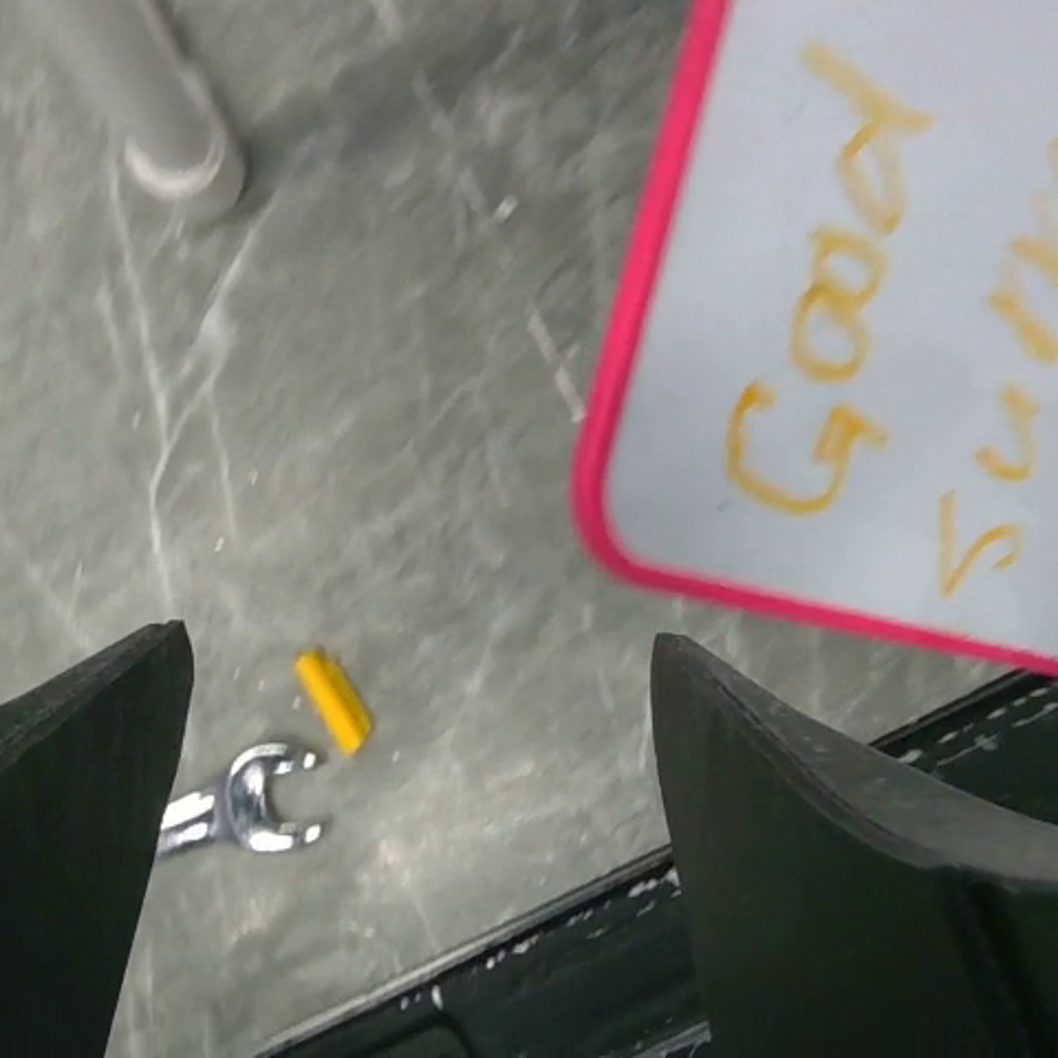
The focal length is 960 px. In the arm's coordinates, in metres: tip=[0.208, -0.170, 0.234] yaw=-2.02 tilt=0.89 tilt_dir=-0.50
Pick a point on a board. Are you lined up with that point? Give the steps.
Board: at (951, 166)
Where the gripper would land, going straight down: (409, 578)
Error right in the image: about 0.140 m
Error up in the image: about 0.115 m
Image right, in the arm's axes = (cos(yaw), sin(yaw)) = (cos(-2.02), sin(-2.02)) = (-0.434, -0.901)
Image up, in the arm's axes = (-sin(yaw), cos(yaw)) = (0.901, -0.434)
Move = error right * image right + error up * image up = 0.140 * (-0.434, -0.901) + 0.115 * (0.901, -0.434) = (0.043, -0.176) m
New position = tip + move = (0.208, -0.170) + (0.043, -0.176) = (0.251, -0.346) m
Length of the move = sqrt(0.043^2 + (-0.176)^2) = 0.181 m
Lined up (within 0.02 m)? 0.181 >= 0.02, so no
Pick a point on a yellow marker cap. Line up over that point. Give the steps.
Yellow marker cap: at (320, 677)
Where the gripper would land, going straight down: (409, 578)
Error right in the image: about -0.035 m
Error up in the image: about -0.039 m
Image right, in the arm's axes = (cos(yaw), sin(yaw)) = (cos(-2.02), sin(-2.02)) = (-0.434, -0.901)
Image up, in the arm's axes = (-sin(yaw), cos(yaw)) = (0.901, -0.434)
Move = error right * image right + error up * image up = -0.035 * (-0.434, -0.901) + (-0.039) * (0.901, -0.434) = (-0.020, 0.048) m
New position = tip + move = (0.208, -0.170) + (-0.020, 0.048) = (0.188, -0.122) m
Length of the move = sqrt((-0.020)^2 + 0.048^2) = 0.052 m
Lined up before the move (within 0.02 m)? 0.052 >= 0.02, so no
